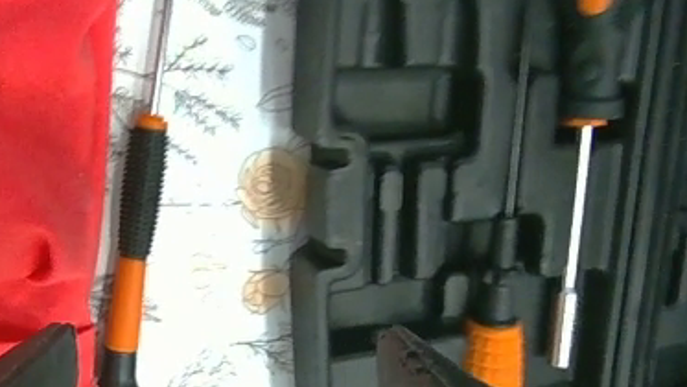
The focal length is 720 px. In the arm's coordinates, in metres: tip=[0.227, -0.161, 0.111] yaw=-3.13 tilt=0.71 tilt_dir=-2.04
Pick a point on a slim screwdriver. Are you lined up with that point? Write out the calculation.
Slim screwdriver: pixel (137, 249)
Where the gripper would land if lowered straight down: (126, 240)
Offset right in the image ≈ 0.003 m
Offset up in the image ≈ -0.003 m
Image right, in the arm's axes = (cos(yaw), sin(yaw)) = (cos(-3.13), sin(-3.13)) = (-1.000, -0.012)
Image up, in the arm's axes = (-sin(yaw), cos(yaw)) = (0.012, -1.000)
Move = offset right × image right + offset up × image up = 0.003 × (-1.000, -0.012) + (-0.003) × (0.012, -1.000) = (-0.003, 0.003) m
Target = tip + move = (0.227, -0.161) + (-0.003, 0.003) = (0.224, -0.158) m
Length of the move = √((-0.003)² + 0.003²) = 0.004 m
Lined up (within 0.02 m)? 0.004 < 0.02, so yes
